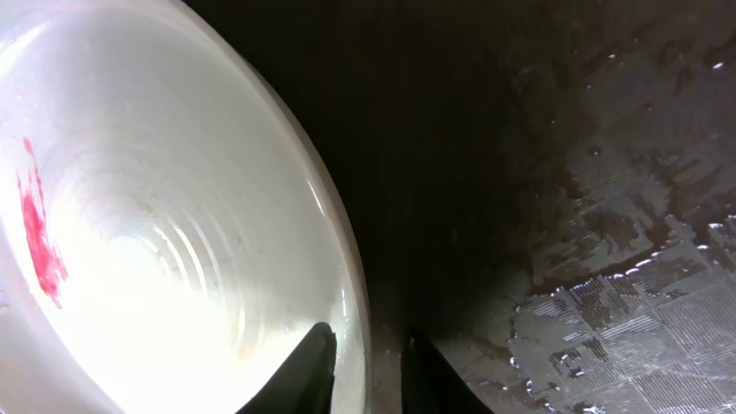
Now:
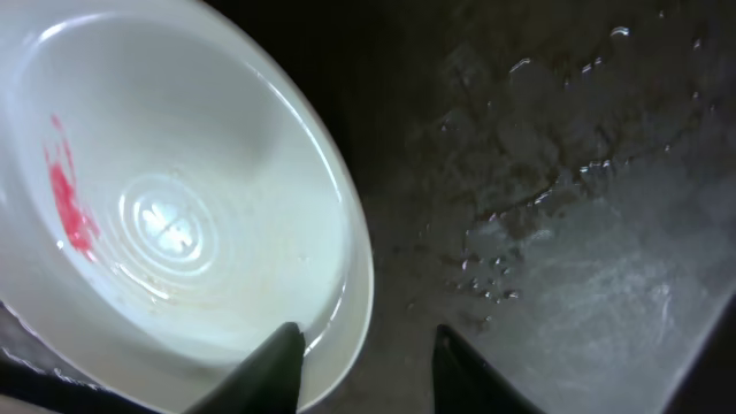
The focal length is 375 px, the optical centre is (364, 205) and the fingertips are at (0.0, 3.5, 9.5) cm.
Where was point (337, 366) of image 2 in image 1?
out of view
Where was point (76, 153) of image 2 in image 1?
[46, 183]
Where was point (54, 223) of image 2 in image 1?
[24, 261]
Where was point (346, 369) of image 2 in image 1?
out of view
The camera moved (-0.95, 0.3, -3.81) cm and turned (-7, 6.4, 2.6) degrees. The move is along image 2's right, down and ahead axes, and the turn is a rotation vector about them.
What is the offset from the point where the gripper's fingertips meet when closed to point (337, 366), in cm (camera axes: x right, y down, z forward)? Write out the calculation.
Match in image 1: out of view, so can't triangulate
Depth: about 15.5 cm
Right of the camera = (x - centre x) * depth / focal length = (337 - 364) * 15.5 / 375 = -1.1 cm
Down from the camera = (y - centre y) * depth / focal length = (366 - 205) * 15.5 / 375 = 6.7 cm
From the fingertips = (right, down, depth) - fingertips = (-1.1, 6.7, 15.5) - (0.0, 3.5, 9.5) = (-1.1, 3.2, 6.0) cm
Would the fingertips close on that exact spot? no
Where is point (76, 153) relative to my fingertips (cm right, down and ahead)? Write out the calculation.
Match in image 1: (46, 183)
Lens distortion: small
Without the rotation = (46, 183) rotated by (7, -6.4, -2.6) degrees = (-41, 149)
Parallax in x = -41 - 76 = -117 px
Pixels from centre = -41 - 364 = -405 px
Depth = (focal length * move right - pixels from centre * move ahead) / parallax = (375 * (-0.95) - (-405) * (-3.81)) / (-117) = (-356.25 - 1543.05) / (-117) = -1899.3 / (-117) = 16.2 cm
Right of the camera: about -12.6 cm
Down from the camera: about -2.3 cm
From the fingertips = (right, down, depth) - fingertips = (-12.6, -2.3, 16.2) - (0.0, 3.5, 9.5) = (-12.6, -5.8, 6.7) cm
Would the fingertips close on that exact spot? no
